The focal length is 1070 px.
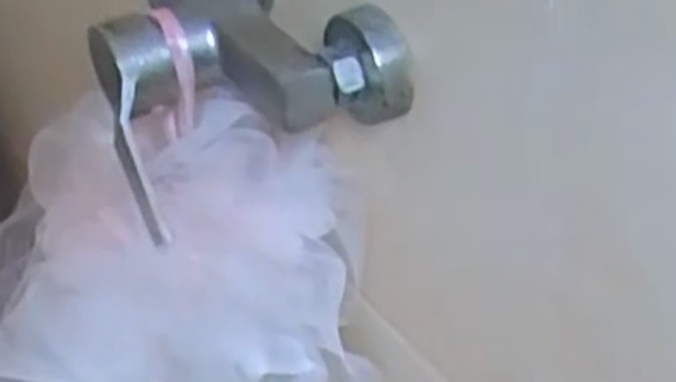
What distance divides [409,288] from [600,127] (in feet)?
0.553

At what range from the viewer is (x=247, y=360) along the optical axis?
0.591m

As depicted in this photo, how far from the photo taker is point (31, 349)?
585 mm

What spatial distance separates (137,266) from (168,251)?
0.062 ft

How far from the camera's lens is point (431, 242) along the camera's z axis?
0.610m

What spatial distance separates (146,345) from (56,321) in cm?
4.7

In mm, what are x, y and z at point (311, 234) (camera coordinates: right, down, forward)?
(-14, 24, 613)

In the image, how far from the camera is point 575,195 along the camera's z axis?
1.771 ft

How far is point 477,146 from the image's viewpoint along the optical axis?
56.1 centimetres

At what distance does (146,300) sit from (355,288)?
4.93 inches

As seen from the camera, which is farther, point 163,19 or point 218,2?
point 218,2

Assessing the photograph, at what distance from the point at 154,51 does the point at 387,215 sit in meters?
0.152

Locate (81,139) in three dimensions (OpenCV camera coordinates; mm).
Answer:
(-138, -29, 610)

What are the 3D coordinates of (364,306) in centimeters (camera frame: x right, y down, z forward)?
(1.6, 6.9, 65.1)

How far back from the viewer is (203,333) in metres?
0.576

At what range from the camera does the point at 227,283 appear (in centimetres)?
57.4

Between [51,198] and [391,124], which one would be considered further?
[51,198]

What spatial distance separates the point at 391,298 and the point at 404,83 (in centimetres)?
15.5

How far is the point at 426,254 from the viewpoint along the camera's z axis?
0.609 meters

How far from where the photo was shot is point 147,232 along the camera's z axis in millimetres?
568

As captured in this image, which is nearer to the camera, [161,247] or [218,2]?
[161,247]
